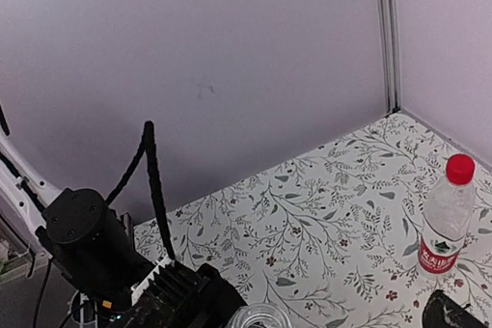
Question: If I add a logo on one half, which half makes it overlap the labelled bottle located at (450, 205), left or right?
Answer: right

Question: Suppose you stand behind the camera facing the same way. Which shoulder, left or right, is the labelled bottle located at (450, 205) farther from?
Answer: left

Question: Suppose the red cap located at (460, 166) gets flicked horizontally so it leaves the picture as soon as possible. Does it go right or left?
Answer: right

